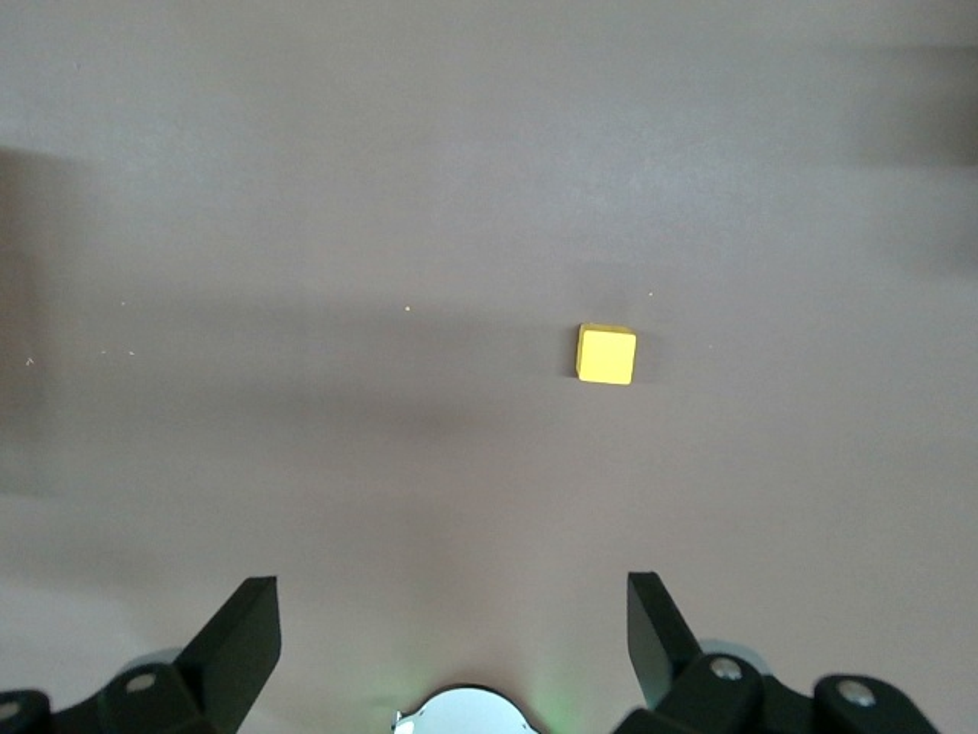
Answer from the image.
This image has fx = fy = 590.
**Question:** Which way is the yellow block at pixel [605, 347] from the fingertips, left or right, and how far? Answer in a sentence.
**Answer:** The horizontal offset in the image from the tool tip to the yellow block at pixel [605, 347] is 12.1 cm to the right.

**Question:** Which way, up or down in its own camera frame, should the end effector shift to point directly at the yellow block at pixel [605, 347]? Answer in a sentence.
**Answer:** In the camera picture, the vertical way to aim at the yellow block at pixel [605, 347] is up.

